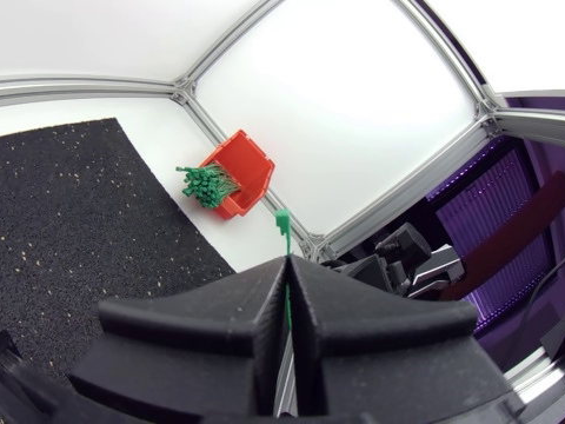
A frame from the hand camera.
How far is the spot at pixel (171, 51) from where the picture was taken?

594mm

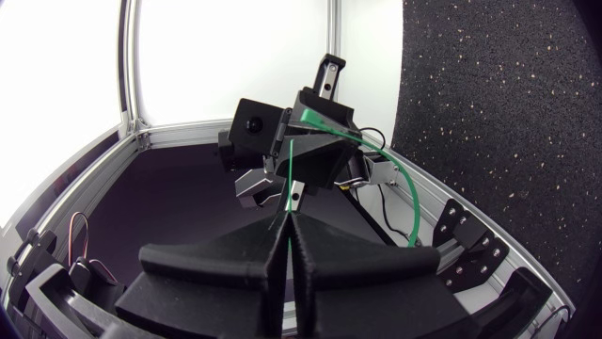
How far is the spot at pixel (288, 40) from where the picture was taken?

693mm

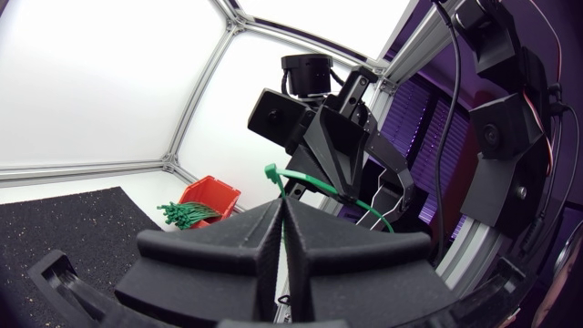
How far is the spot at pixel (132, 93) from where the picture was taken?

551mm

